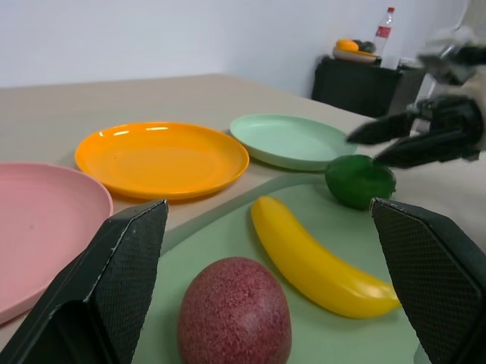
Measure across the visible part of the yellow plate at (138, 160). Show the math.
Real span ~ 18.5 cm
Opposite edges: (76, 160), (248, 160)
Span in the image = 248 - 76 = 172 px
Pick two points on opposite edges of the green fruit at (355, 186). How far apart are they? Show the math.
Real span ~ 5.3 cm
Opposite edges: (346, 205), (371, 159)
Span in the image = sqrt((371 - 346)**2 + (205 - 159)**2) = 52 px
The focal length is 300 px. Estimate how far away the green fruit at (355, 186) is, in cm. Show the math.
Distance = focal length * real span / span in the image = 300 * 5.3 / 52 = 30.6 cm
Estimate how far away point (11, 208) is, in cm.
25.4
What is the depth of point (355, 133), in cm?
34.5
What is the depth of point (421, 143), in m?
0.253
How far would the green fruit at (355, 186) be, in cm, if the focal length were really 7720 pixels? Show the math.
Distance = focal length * real span / span in the image = 7720 * 5.3 / 52 = 786.8 cm
